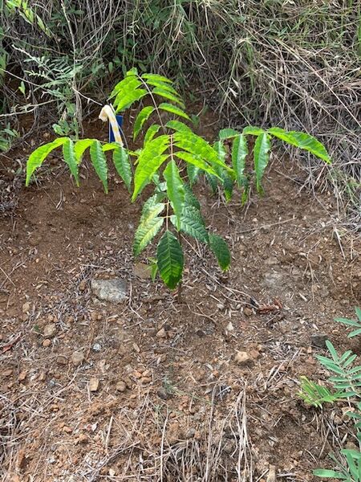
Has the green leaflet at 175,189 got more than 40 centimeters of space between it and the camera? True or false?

true

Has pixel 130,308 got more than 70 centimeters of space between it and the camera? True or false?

true

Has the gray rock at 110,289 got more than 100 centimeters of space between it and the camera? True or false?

true

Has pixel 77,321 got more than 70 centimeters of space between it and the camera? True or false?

true

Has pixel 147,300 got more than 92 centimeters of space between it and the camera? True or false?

true

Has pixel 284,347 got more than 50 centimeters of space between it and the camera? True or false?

true

